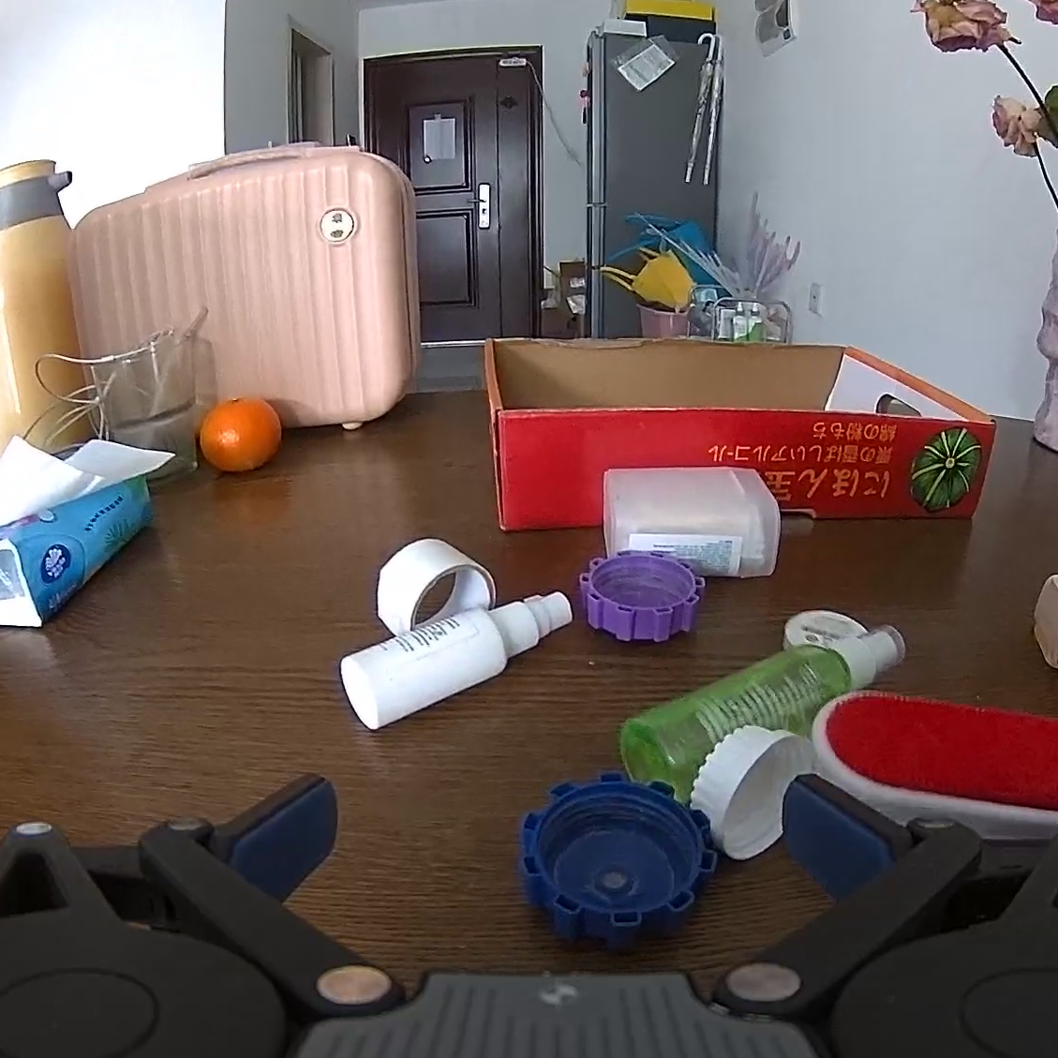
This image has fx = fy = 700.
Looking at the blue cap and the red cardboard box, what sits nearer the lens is the blue cap.
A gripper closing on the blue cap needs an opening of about 5.2 centimetres.
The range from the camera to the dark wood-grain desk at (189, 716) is 25.5 centimetres.
